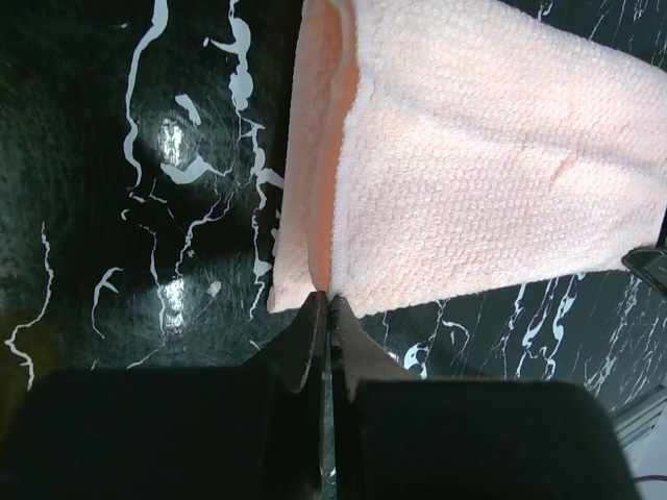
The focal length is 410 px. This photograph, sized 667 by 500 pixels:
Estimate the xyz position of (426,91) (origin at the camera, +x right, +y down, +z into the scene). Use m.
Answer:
(0.036, -0.064, 0.159)

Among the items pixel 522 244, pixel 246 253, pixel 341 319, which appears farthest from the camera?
pixel 522 244

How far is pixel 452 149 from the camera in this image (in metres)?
0.172

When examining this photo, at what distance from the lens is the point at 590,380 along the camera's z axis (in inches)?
17.40

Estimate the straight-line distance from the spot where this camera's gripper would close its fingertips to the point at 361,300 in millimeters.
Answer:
14

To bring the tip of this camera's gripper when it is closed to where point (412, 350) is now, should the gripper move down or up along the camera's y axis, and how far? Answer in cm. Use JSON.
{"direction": "down", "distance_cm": 4.0}

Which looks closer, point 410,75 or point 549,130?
point 410,75

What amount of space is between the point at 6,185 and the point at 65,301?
41mm

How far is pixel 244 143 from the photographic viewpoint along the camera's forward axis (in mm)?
148

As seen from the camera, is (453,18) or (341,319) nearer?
(341,319)

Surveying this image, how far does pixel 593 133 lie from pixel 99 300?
0.252 m

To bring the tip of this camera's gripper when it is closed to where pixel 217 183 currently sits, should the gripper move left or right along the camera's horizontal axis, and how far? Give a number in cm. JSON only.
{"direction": "left", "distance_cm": 4.1}

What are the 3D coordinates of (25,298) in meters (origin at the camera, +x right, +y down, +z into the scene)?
(-0.099, 0.014, 0.129)

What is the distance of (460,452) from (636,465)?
95.0 centimetres

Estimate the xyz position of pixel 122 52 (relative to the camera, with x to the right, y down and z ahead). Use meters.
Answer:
(-0.063, -0.060, 0.119)

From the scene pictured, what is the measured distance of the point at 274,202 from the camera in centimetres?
16.3

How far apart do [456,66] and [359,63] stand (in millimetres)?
51

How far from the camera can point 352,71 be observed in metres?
0.134

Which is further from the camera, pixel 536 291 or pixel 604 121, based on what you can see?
pixel 536 291

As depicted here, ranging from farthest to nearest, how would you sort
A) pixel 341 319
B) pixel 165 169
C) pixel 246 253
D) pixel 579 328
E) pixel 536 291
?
pixel 579 328
pixel 536 291
pixel 246 253
pixel 165 169
pixel 341 319

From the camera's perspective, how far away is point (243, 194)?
0.155m

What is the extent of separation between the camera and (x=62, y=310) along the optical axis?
0.136m

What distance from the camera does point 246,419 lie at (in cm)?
3.2

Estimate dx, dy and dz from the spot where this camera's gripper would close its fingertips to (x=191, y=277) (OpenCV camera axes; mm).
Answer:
(-53, -10, 7)

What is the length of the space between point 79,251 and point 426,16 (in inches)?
5.82

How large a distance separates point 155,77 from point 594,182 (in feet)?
0.745

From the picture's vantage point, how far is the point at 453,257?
0.181 m
